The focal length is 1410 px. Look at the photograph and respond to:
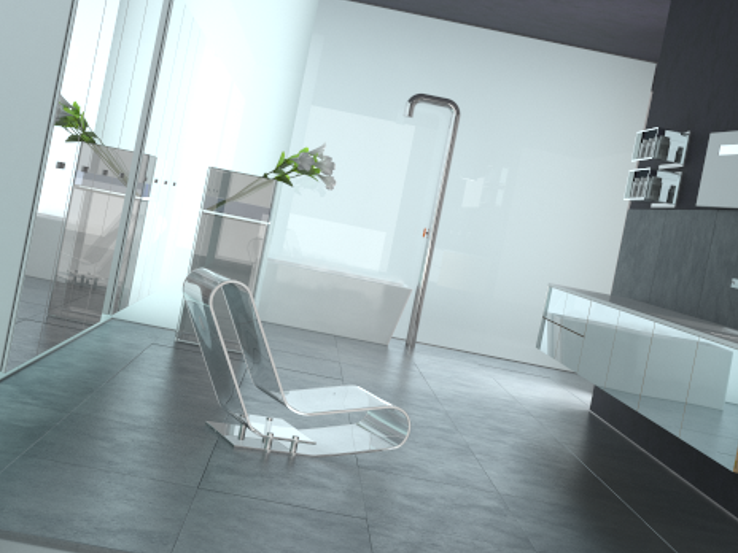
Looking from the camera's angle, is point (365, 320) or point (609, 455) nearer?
point (609, 455)

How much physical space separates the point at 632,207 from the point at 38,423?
6.99 metres

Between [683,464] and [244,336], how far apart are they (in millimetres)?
3481

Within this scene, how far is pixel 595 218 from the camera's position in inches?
654

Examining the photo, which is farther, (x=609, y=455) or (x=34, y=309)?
(x=609, y=455)

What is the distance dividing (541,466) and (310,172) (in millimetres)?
3853

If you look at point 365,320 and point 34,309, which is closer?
point 34,309

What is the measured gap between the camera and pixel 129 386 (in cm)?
886

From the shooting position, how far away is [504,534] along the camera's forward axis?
260 inches

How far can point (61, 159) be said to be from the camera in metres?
6.43

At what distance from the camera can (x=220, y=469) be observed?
681cm

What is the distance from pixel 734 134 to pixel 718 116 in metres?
0.82

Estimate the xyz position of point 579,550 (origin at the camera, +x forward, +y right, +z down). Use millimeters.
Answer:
(6588, 979, 1272)

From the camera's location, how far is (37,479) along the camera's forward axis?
19.3 feet

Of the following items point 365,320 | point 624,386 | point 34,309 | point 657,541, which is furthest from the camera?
point 365,320

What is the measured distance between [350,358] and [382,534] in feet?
23.5

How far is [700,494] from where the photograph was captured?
9.05m

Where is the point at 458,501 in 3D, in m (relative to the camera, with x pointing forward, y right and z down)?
(7.21, 0.46, 1.14)

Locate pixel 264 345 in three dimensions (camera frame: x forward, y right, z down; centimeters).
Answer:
(748, -55, 36)

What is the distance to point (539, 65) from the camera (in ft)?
54.1

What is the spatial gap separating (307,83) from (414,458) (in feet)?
28.9

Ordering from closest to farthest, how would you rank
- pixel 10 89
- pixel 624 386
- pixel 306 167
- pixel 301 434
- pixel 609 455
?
pixel 10 89
pixel 301 434
pixel 624 386
pixel 609 455
pixel 306 167

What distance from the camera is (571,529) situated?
7048mm
